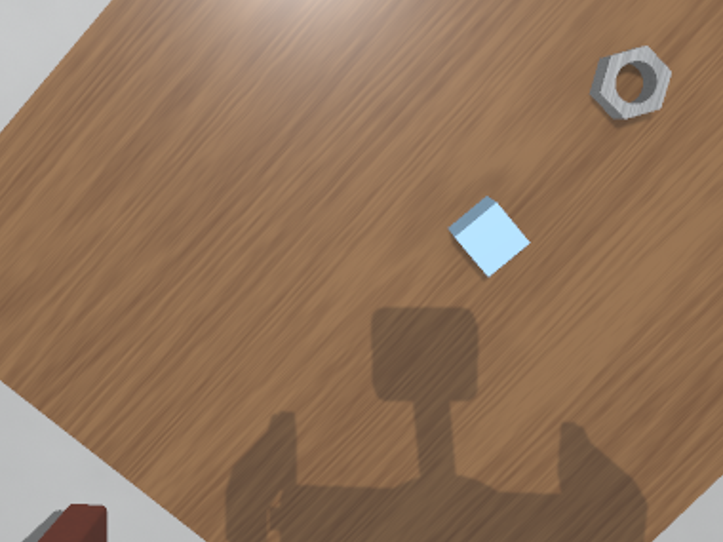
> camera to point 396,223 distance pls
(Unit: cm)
Roughly 29.4 cm.
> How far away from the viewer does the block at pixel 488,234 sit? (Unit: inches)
Roughly 10.8 in.
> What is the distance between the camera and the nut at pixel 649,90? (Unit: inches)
Roughly 10.8 in.
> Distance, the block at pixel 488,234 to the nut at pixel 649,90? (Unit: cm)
Roughly 8.9 cm.
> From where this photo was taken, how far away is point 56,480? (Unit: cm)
Roughly 32.2 cm.
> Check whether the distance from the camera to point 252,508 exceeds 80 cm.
No.
